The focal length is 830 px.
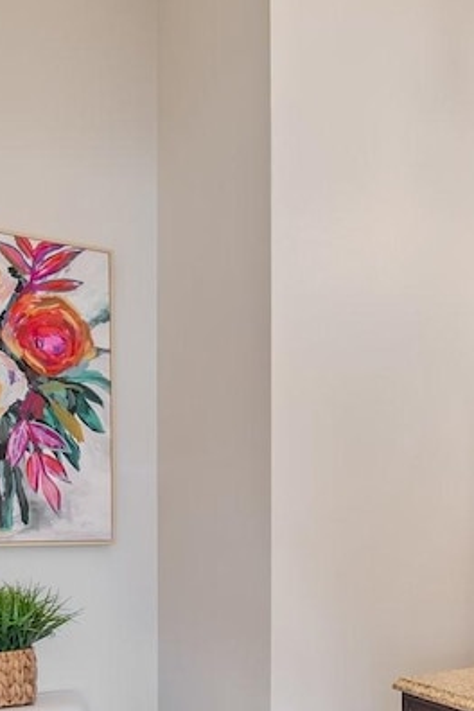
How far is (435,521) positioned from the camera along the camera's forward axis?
188 centimetres

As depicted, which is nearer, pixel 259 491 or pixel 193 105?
pixel 259 491

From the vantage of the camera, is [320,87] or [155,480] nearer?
[320,87]

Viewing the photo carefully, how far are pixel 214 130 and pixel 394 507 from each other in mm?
990

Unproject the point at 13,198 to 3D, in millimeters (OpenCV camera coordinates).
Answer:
(-555, -377, 2307)

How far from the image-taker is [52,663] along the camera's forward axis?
2.12 meters

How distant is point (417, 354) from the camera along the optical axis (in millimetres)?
1918

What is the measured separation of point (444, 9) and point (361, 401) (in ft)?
3.26

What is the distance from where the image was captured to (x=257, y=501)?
1.73 metres

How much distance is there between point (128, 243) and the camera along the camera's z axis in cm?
243

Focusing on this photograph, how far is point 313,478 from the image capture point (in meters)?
1.73

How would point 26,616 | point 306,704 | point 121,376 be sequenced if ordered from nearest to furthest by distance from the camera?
point 306,704 → point 26,616 → point 121,376

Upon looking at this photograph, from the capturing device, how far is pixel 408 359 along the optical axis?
190 centimetres

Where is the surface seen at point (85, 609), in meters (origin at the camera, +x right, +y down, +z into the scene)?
(-0.40, 0.68, 2.19)

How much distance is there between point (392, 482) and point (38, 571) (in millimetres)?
958

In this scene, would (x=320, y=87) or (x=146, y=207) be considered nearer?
(x=320, y=87)

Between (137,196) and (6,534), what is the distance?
992 millimetres

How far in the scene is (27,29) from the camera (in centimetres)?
241

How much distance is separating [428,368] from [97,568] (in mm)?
1028

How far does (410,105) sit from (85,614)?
4.96 feet

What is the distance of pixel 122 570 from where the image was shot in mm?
2252

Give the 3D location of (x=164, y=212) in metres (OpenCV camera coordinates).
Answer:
(-0.19, -0.37, 2.42)

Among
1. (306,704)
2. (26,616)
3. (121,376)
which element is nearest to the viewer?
(306,704)
